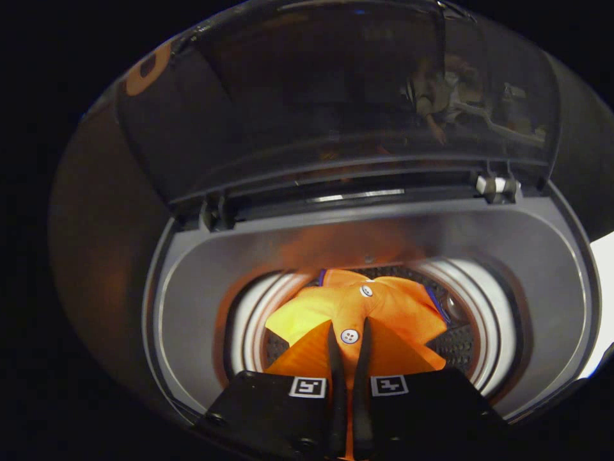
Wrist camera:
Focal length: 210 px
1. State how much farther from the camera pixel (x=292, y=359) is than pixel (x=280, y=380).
around 2.5 cm
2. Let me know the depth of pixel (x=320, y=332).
around 11.8 cm
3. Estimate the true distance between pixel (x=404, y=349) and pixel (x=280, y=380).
around 6.9 cm
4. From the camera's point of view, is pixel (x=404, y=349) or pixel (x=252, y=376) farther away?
pixel (x=404, y=349)
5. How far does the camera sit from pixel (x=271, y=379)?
around 6.3 cm
